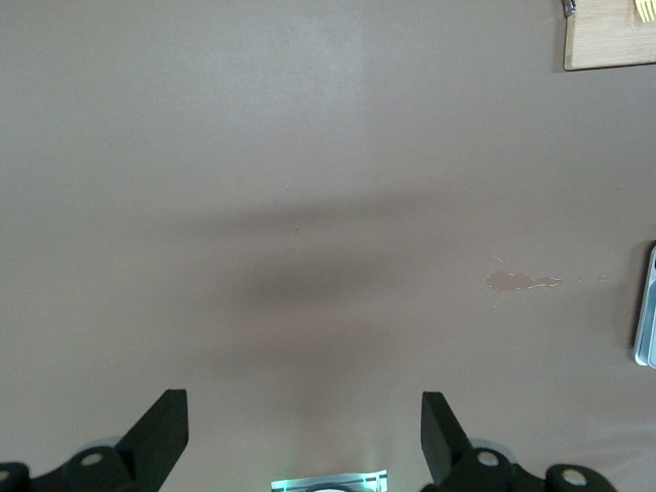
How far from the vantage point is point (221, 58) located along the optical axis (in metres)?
0.464

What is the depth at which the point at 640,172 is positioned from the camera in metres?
0.541

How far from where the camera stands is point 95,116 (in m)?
0.473

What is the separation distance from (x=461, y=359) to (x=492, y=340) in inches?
2.14

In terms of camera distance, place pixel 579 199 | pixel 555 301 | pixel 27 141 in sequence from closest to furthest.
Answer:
pixel 27 141 < pixel 579 199 < pixel 555 301

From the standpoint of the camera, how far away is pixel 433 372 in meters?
0.615

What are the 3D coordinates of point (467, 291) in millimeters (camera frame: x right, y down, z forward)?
(199, 60, 577)

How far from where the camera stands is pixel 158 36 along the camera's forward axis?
452 millimetres

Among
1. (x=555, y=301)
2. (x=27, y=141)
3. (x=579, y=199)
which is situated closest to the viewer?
(x=27, y=141)

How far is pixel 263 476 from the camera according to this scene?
2.154 ft

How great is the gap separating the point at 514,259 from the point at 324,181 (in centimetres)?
29.4

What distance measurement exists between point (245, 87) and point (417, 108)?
21.3 cm

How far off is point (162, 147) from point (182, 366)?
31.4 centimetres

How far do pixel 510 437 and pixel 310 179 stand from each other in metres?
0.546

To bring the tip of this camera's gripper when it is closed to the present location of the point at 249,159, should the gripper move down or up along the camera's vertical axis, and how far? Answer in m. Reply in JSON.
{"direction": "up", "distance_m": 0.177}

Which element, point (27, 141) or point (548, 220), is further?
point (548, 220)

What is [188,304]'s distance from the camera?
21.83 inches

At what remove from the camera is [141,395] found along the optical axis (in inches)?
23.38

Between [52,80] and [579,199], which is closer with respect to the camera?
[52,80]

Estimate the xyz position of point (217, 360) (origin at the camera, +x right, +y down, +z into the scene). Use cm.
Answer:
(-16.7, 16.2, 58.4)

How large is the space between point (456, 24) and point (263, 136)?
0.267 m

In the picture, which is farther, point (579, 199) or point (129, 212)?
point (579, 199)

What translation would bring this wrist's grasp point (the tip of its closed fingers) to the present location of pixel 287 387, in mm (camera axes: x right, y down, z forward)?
(-57, 148, 443)

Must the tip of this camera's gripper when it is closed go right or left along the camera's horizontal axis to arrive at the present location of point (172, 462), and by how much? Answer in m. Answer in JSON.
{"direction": "left", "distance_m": 0.044}

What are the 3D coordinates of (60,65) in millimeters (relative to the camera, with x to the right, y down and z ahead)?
(-312, -214, 454)

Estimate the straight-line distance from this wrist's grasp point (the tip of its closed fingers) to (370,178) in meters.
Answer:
0.391

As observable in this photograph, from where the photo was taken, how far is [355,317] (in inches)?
22.73
